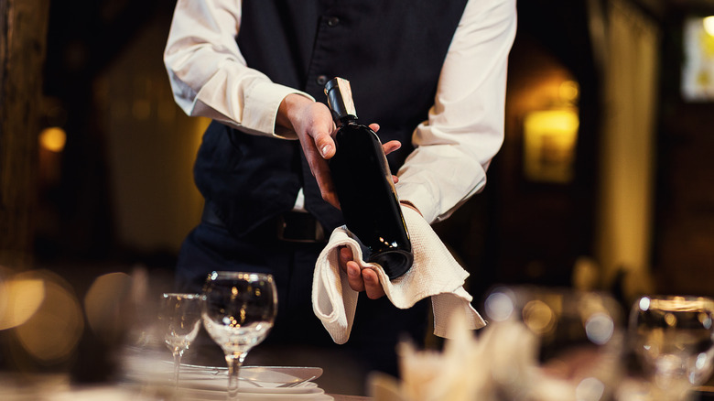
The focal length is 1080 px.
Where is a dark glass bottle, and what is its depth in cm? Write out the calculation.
Location: (367, 186)
Opposite edges: (332, 80), (396, 276)
Span in pixels = √((396 - 332)² + (276 - 80)²) = 206 px
True span ≈ 27.7 cm
Depth = focal length × true span / span in pixels = 1080 × 27.7 / 206 = 145.2 cm
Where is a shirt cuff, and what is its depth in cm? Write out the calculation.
Location: (266, 107)
Opposite edges: (257, 131), (276, 83)
Span in pixels = √((276 - 257)² + (131 - 83)²) = 52 px
True span ≈ 7.7 cm
Depth = focal length × true span / span in pixels = 1080 × 7.7 / 52 = 159.9 cm
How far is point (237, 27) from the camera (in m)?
1.822
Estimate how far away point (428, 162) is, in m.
1.725
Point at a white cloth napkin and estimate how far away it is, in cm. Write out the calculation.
Location: (398, 290)
Opposite edges: (312, 285), (468, 276)
Span in pixels = √((468 - 312)² + (285 - 276)²) = 156 px
True span ≈ 20.7 cm
Depth = focal length × true span / span in pixels = 1080 × 20.7 / 156 = 143.3 cm
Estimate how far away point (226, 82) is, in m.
1.670
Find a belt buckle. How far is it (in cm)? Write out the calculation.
Location: (299, 228)
Opposite edges: (277, 223), (324, 233)
Span in pixels = √((324 - 277)² + (233 - 223)²) = 48 px
True span ≈ 7.7 cm
Depth = focal length × true span / span in pixels = 1080 × 7.7 / 48 = 173.2 cm
